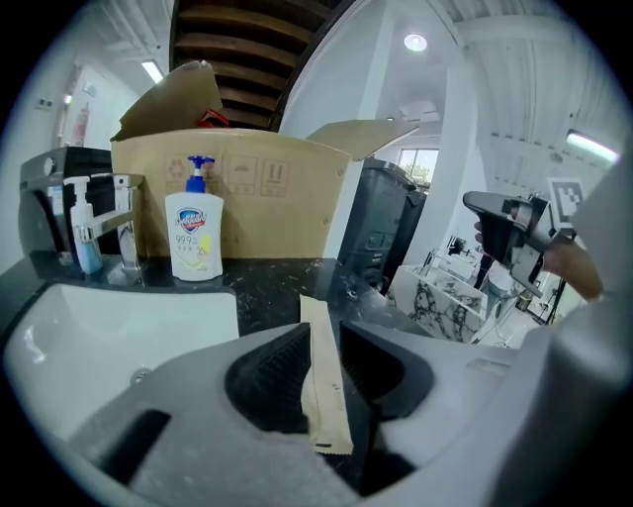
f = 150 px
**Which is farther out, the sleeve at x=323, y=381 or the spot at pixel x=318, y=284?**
The spot at pixel x=318, y=284

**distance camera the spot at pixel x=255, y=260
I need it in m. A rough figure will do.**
0.33 meters

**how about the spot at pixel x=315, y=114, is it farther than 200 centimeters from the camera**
No

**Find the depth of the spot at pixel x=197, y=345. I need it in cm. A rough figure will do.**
13 centimeters

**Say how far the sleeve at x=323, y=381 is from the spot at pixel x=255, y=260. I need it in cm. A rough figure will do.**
28 centimeters

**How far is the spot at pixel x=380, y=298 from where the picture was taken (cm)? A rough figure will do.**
31 centimeters

